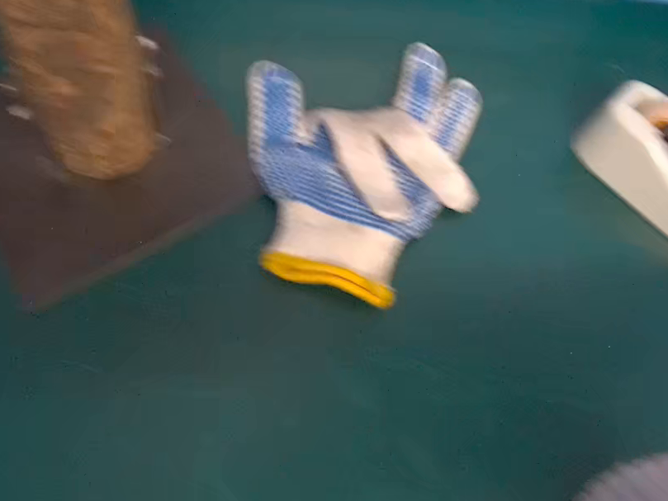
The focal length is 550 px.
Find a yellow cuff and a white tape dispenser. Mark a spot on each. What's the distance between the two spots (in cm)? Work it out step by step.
Yellow cuff: pixel (298, 270), depth ~ 30.1 cm
White tape dispenser: pixel (645, 143), depth ~ 37.3 cm
Gap across the image ~ 23.1 cm
Depth gap = 37.3 - 30.1 = 7.2 cm
Total distance = sqrt(gap across the image**2 + depth gap**2) = sqrt(23.1**2 + 7.2**2) = 24.2 cm
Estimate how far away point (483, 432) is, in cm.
29.3
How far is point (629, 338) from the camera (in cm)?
34.2
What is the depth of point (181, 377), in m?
0.273
